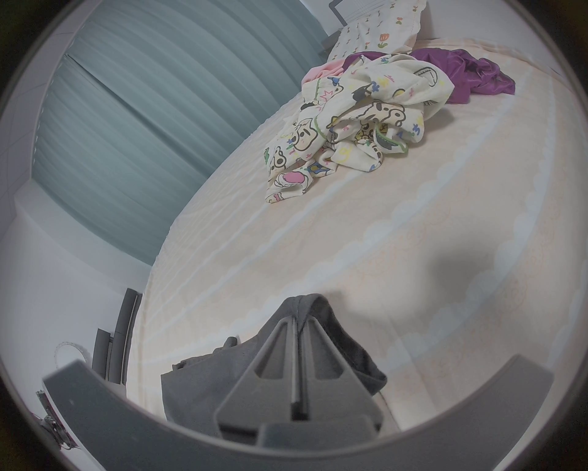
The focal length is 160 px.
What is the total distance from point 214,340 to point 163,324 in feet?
0.927

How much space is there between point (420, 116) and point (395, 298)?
16.5cm

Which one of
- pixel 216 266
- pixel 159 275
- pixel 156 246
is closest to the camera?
pixel 216 266

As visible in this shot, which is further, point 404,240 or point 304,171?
point 304,171

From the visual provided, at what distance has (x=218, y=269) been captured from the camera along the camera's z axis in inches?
9.66

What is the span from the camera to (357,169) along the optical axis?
0.539ft

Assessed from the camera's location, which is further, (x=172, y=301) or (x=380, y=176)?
(x=172, y=301)

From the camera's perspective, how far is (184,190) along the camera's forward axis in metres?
1.358

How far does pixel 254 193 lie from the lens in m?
0.307

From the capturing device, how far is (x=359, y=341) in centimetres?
8.7

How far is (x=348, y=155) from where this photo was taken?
0.161 metres

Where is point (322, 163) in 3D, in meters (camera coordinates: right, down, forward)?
(0.036, -0.089, 0.185)

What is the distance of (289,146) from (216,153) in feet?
4.559

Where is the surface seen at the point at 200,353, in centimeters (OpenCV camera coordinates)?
(-13.0, 16.3, 17.0)

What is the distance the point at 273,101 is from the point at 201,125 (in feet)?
2.070

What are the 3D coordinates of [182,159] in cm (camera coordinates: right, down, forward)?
(-99.3, -68.5, 116.4)

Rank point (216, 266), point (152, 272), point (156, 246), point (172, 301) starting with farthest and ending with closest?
point (156, 246) > point (152, 272) > point (172, 301) > point (216, 266)

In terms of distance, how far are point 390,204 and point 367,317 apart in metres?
0.092

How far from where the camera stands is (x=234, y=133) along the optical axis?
1157 mm

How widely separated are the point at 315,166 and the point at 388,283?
157mm

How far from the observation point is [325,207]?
0.167 meters

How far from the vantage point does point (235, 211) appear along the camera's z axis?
0.321 m

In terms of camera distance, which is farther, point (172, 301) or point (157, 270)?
point (157, 270)
